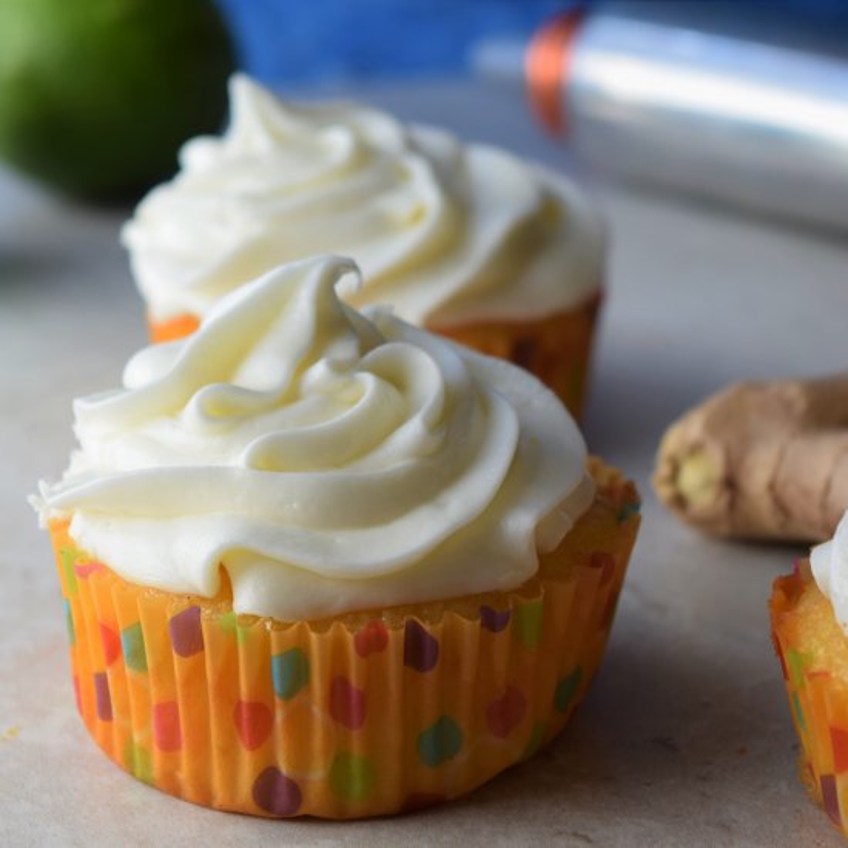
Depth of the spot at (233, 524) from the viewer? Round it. ~30 cm
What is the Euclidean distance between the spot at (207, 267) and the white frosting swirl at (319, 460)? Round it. ~9 cm
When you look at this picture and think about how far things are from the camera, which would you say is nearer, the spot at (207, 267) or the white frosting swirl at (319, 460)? The white frosting swirl at (319, 460)
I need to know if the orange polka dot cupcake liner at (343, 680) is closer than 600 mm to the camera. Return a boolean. True
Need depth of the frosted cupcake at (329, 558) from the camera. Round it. ~30 cm
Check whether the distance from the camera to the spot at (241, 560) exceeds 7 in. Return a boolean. True
